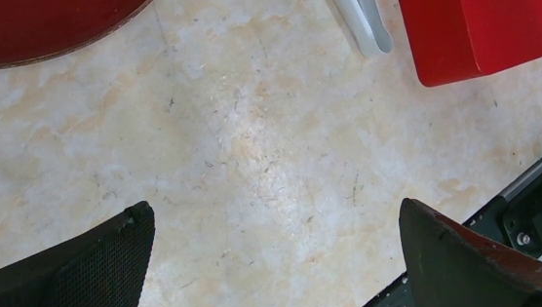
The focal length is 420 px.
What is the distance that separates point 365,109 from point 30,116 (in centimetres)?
26.0

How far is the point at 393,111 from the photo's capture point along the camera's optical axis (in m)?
0.386

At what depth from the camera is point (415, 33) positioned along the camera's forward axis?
385 mm

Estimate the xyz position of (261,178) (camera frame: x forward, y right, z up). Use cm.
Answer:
(33.4, -0.7, -2.0)

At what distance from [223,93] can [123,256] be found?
8.60 inches

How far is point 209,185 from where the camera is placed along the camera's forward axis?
0.318 m

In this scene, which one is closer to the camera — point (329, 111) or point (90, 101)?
point (90, 101)

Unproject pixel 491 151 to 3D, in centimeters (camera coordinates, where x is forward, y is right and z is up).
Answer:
(43.5, 23.1, 0.2)

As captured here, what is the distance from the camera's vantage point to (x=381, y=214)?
37.9 centimetres

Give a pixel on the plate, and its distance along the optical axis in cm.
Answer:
(3, 0), 26.5 cm

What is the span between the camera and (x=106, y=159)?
0.290 m

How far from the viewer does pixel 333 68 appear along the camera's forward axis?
14.23 inches

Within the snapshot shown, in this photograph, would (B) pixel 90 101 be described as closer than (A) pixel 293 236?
Yes

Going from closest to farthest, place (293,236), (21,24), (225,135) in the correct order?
(21,24) → (225,135) → (293,236)

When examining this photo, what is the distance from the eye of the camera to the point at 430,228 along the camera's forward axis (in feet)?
0.387

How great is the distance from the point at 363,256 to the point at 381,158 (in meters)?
0.089

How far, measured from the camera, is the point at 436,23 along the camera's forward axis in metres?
0.360

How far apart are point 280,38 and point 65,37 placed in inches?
6.20
